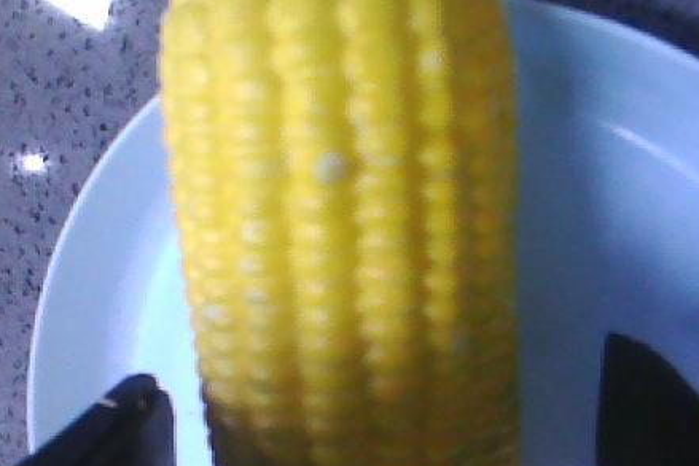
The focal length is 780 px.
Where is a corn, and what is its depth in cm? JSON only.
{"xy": [339, 73], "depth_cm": 9.4}
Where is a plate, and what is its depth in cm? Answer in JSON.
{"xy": [690, 225], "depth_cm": 13.3}
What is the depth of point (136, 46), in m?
0.183
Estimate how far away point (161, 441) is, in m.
0.111
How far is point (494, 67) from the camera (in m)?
0.104
